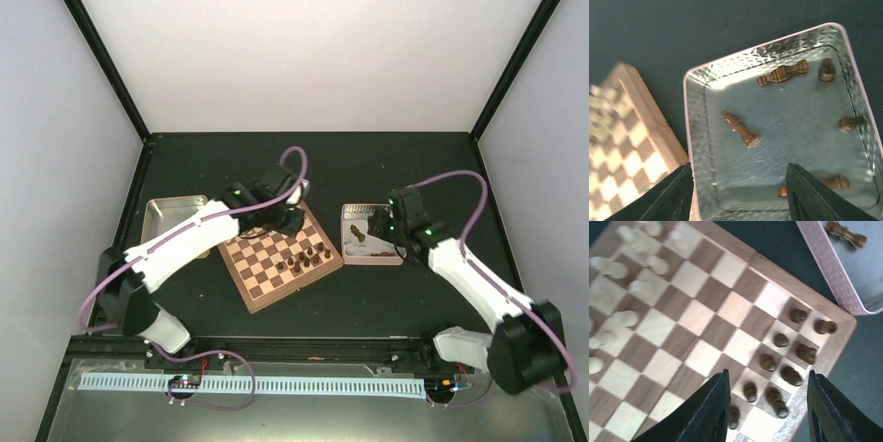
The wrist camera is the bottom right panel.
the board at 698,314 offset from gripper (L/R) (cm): left by 7.7
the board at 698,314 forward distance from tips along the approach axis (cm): 14.0
